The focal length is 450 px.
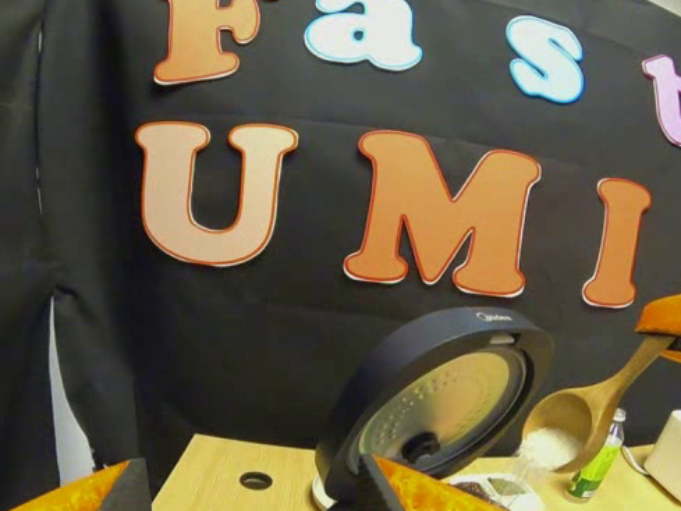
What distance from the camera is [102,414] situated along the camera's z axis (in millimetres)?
934

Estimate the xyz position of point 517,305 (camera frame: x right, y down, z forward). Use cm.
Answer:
(37.1, 11.1, 86.8)

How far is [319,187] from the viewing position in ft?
2.744

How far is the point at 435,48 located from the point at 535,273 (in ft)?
1.831

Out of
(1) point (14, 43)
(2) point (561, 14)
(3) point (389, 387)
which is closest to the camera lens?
(3) point (389, 387)

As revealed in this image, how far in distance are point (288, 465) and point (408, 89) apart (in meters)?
0.864

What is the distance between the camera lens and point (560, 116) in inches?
33.17

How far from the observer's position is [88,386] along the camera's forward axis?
90.9 centimetres

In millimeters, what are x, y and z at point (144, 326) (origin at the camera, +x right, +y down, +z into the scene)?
(-451, 188, 946)

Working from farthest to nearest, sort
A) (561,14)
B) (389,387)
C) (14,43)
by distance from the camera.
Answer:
(561,14), (14,43), (389,387)

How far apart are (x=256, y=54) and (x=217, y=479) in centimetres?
93.0

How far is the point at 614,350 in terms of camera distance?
888mm

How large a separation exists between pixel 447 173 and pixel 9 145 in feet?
2.925

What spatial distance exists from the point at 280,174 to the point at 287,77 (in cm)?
22.9

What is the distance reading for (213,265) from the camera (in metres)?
0.867

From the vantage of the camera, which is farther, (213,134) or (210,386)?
(210,386)

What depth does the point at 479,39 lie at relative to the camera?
82.8cm

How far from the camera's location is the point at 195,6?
0.796 m

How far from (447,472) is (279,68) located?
32.76 inches

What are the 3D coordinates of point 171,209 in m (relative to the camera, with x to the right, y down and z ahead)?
(-0.341, -0.111, 0.859)

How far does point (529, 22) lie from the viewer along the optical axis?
82.5cm

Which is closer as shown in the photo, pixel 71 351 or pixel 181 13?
pixel 181 13

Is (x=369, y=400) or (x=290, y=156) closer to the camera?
(x=369, y=400)
